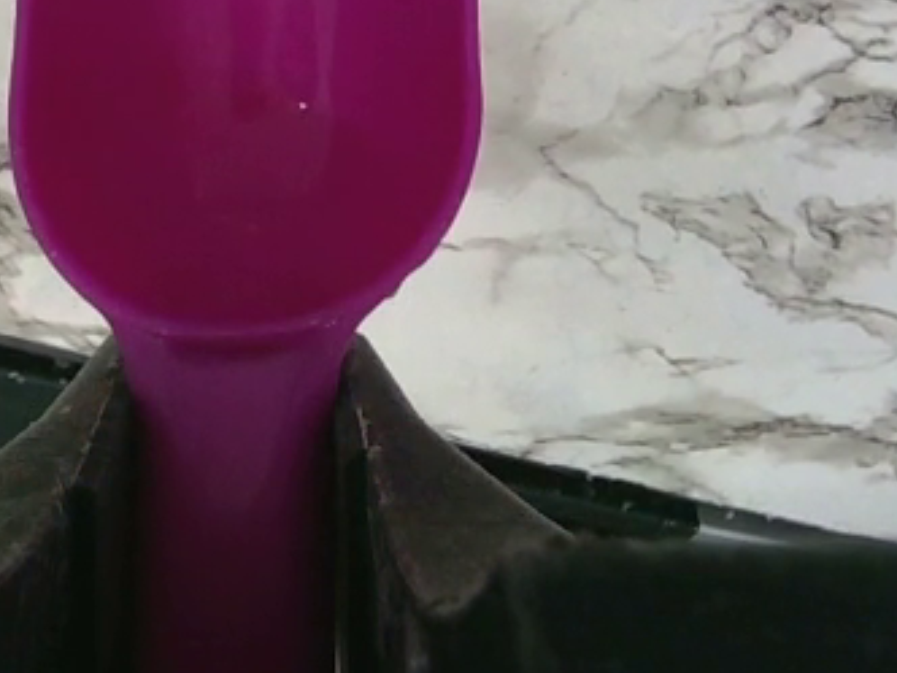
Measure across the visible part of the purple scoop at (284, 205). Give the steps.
True span: about 5.1 cm
Opposite edges: (25, 205), (457, 205)
Apparent span = 457 - 25 = 432 px
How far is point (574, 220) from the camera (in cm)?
28.5
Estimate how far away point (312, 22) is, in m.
0.144
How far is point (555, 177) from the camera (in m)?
0.276
